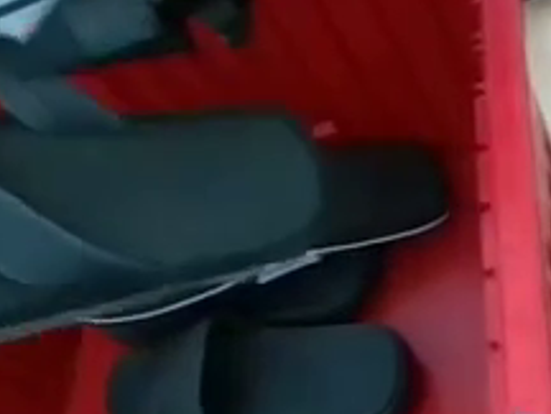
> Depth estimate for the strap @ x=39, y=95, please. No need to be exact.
About 37 centimeters.
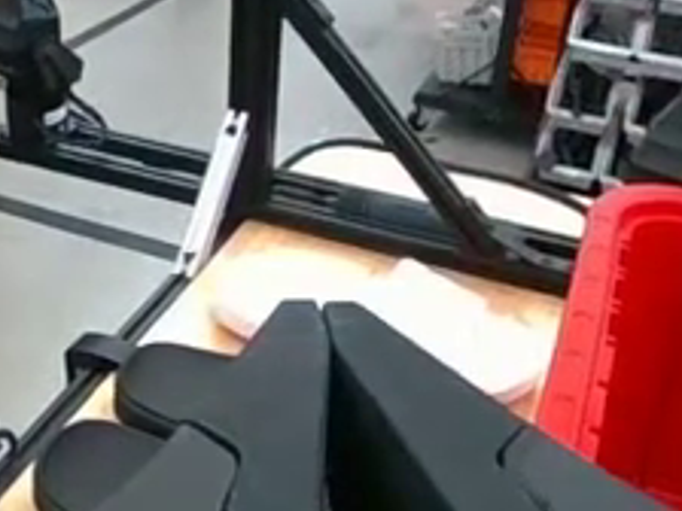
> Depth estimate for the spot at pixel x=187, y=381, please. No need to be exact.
About 68 centimeters.
